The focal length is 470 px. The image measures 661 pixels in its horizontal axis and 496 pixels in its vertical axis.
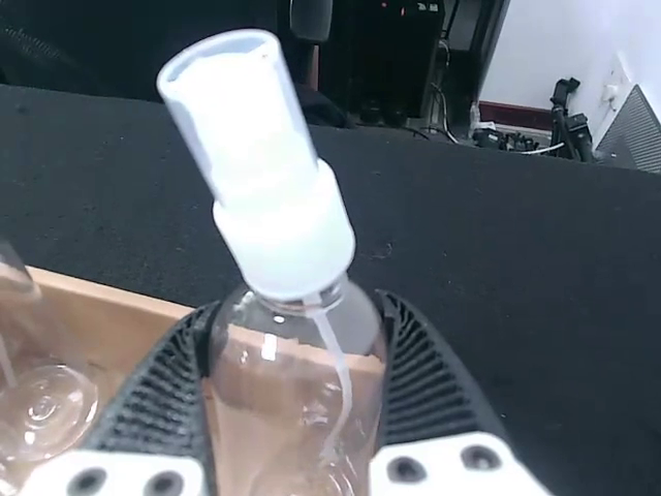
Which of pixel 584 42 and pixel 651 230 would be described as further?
pixel 584 42

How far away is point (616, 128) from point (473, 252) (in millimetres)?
1108

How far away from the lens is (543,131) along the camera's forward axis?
4.817 feet

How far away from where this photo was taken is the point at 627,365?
0.665 ft

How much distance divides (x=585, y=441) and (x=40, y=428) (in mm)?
207

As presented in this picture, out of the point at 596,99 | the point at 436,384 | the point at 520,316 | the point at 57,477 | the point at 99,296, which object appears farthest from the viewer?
the point at 596,99

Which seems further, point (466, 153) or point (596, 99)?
point (596, 99)

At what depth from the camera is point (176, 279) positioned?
230 millimetres

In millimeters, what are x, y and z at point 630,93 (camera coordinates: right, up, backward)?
(702, 341, -1073)

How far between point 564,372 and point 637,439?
0.035 metres

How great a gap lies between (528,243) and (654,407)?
3.67 inches

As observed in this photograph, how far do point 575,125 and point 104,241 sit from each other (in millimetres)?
1328

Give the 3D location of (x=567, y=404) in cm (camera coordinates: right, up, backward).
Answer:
(9.9, -6.6, -19.1)

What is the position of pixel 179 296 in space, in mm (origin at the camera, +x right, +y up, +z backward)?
(-69, -25, -224)

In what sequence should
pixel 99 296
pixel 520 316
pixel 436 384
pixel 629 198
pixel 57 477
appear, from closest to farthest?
pixel 57 477
pixel 436 384
pixel 99 296
pixel 520 316
pixel 629 198

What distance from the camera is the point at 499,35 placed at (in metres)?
1.413

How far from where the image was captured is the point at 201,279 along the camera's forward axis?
23.1 cm

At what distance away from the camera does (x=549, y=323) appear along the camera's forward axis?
0.710 ft

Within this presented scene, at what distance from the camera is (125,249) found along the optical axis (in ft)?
0.797

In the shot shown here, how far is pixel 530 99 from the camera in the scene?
1481 mm

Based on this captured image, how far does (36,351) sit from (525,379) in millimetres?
196

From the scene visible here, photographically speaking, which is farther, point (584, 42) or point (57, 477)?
point (584, 42)

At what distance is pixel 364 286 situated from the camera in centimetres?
22.8
